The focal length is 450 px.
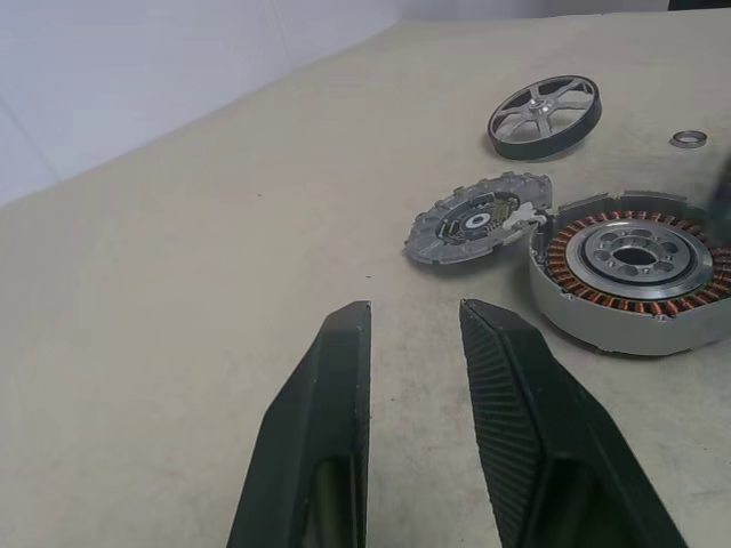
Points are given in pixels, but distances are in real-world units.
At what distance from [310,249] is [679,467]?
213mm

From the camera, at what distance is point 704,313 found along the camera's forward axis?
16.0 centimetres

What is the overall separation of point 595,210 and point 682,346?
0.077m

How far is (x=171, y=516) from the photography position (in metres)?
0.165

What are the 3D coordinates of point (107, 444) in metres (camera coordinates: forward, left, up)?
(0.199, 0.115, -0.075)

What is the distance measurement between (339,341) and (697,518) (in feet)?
0.409

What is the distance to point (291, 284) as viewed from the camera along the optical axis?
0.260 metres

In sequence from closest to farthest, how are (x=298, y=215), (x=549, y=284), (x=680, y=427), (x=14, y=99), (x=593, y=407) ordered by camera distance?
(x=593, y=407)
(x=680, y=427)
(x=549, y=284)
(x=298, y=215)
(x=14, y=99)

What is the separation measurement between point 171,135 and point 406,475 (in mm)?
643

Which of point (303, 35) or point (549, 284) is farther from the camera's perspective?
point (303, 35)

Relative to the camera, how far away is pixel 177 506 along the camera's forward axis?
0.167 m

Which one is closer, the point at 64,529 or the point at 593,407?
the point at 593,407

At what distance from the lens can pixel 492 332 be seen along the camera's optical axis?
79mm

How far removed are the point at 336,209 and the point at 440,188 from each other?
75 millimetres

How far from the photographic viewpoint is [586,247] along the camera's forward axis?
7.68 inches

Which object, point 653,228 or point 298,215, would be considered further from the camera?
point 298,215

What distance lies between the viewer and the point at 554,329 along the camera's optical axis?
0.196m

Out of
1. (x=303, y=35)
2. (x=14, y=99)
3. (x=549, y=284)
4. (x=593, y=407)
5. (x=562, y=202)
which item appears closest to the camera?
(x=593, y=407)

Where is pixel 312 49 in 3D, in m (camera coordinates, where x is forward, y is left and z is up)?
(0.757, 0.091, 0.387)

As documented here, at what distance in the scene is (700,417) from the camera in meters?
0.149

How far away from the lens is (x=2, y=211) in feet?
1.825

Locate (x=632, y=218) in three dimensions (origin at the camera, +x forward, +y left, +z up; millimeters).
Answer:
(202, -120, 27)
